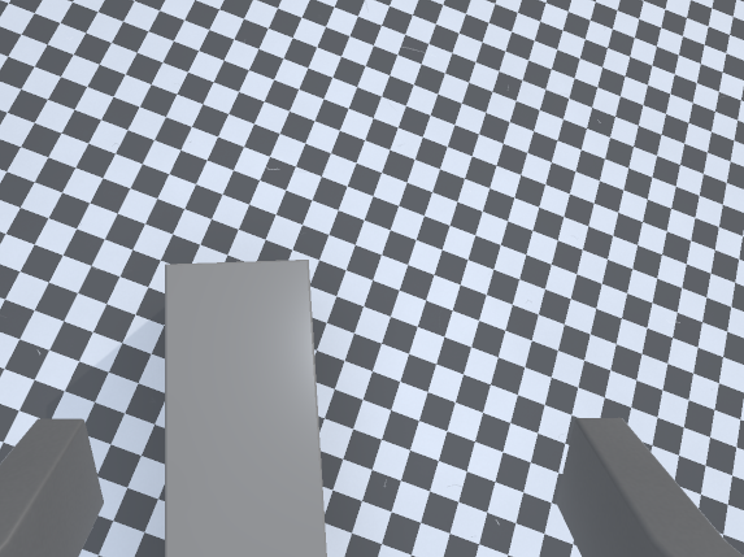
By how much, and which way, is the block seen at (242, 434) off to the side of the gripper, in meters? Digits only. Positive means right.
-0.025

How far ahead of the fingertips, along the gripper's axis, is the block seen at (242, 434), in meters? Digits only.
0.033

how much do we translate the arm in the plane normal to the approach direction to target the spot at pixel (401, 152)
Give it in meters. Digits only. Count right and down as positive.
+0.029, -0.037

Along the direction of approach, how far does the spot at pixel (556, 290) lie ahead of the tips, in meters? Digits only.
0.106

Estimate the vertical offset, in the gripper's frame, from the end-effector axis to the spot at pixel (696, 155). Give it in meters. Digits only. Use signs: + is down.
-0.033

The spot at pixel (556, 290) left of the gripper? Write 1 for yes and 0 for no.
0

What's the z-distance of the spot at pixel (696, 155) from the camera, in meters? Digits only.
0.241

